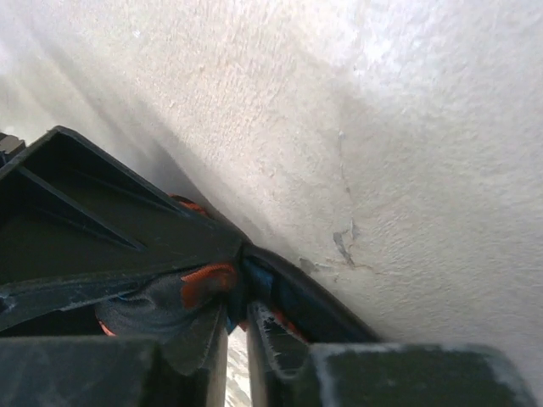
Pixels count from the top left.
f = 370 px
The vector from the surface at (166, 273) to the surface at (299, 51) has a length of 8 cm.
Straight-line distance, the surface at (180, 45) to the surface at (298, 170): 6 cm.
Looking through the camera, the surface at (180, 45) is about 12 cm away.
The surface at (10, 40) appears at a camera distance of 22 cm.
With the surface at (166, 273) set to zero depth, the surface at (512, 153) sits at -5 cm.
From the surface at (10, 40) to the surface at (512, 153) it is 27 cm.
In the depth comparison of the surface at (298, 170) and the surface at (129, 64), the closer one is the surface at (298, 170).
